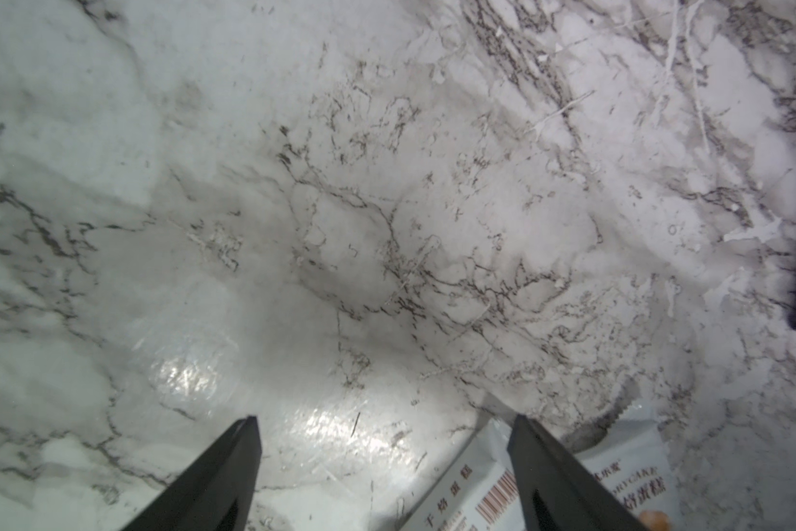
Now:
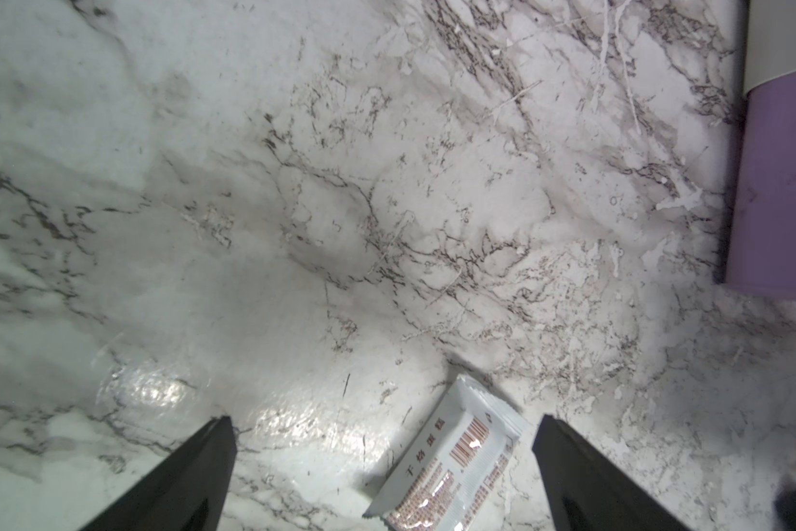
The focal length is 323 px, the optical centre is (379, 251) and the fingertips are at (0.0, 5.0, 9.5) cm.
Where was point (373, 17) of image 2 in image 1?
[404, 19]
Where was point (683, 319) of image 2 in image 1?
[749, 368]
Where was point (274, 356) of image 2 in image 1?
[278, 389]
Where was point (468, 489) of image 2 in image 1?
out of view
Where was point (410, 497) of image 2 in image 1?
out of view
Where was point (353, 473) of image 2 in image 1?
[358, 520]
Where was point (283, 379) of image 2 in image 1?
[288, 414]
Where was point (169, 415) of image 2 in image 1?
[166, 446]
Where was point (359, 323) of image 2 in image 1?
[373, 357]
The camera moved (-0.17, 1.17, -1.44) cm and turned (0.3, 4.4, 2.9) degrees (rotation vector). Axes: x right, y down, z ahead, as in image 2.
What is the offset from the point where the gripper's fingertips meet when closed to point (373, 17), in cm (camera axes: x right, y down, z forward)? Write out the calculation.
Same point in image 1: (404, 19)
Lens distortion: small
Without the rotation = (404, 19) rotated by (-0.3, -4.4, -2.9) degrees = (367, 22)
Shift in x = 367 − 373 = -6 px, too small to triangulate
Depth by eye ≈ 14.7 cm
Right of the camera ≈ -0.3 cm
Down from the camera ≈ -10.0 cm
Offset = (right, down, depth) − fingertips = (-0.3, -10.0, 14.7) − (0.0, 5.0, 9.5) = (-0.3, -15.0, 5.2) cm
Would the fingertips close on that exact spot? no
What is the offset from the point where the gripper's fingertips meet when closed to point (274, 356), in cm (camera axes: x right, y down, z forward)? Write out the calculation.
Same point in image 1: (278, 389)
Lens distortion: small
Without the rotation = (278, 389) rotated by (-0.3, -4.4, -2.9) degrees = (257, 400)
Shift in y = 400 − 356 = 44 px
Pixels from centre = 400 − 251 = 149 px
Depth = (focal length × move down − pixels from centre × move ahead) ÷ shift = (323 × 1.17 − 149 × (-1.44)) ÷ 44 = (377.91 − (-214.56)) ÷ 44 = 592.47 ÷ 44 = 13.5 cm
Right of the camera ≈ -4.4 cm
Down from the camera ≈ 4.1 cm
Offset = (right, down, depth) − fingertips = (-4.4, 4.1, 13.5) − (0.0, 5.0, 9.5) = (-4.4, -0.9, 4.0) cm
Would the fingertips close on that exact spot? no
